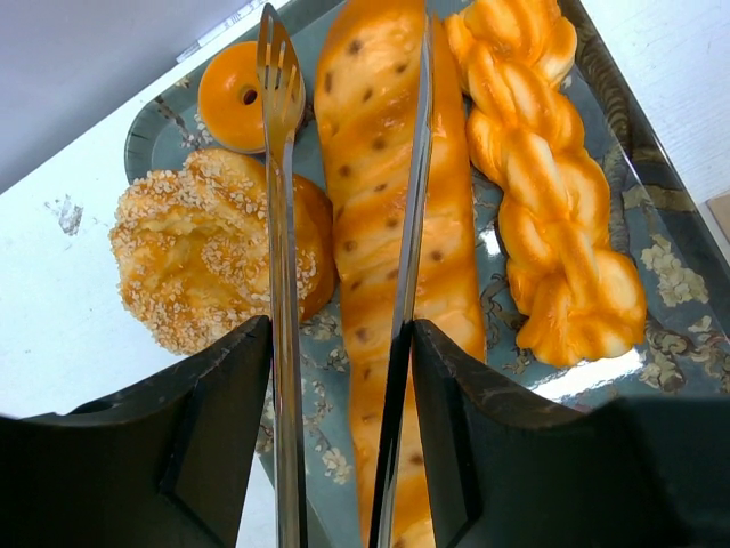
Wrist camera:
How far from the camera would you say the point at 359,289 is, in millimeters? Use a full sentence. The range from the camera to the point at 359,289 is 255 millimetres.
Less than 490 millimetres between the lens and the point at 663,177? yes
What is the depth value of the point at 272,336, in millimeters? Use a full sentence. The picture puts the point at 272,336 at a depth of 147 millimetres.
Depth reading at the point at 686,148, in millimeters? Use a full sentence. From the viewpoint of this photo, the point at 686,148 is 256 millimetres away.
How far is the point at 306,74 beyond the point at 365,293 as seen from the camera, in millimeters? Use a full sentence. With the point at 365,293 set to zero depth, the point at 306,74 sits at 48 millimetres.
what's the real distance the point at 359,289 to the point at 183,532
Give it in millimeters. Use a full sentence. The distance from the point at 359,289 to the point at 183,532 is 183 millimetres.
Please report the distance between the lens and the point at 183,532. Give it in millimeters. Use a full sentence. The estimated depth of the point at 183,532 from the camera is 79 millimetres.
